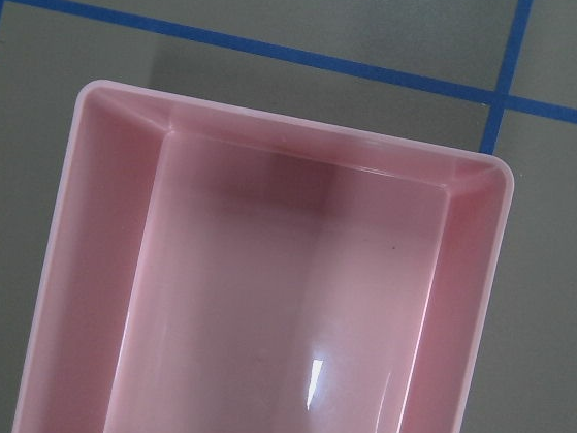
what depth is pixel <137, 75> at 380 mm
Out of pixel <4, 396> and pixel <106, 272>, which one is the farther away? pixel <4, 396>
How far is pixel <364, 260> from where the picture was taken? 357 mm
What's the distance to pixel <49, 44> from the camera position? 390 mm
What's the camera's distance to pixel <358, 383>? 358 mm
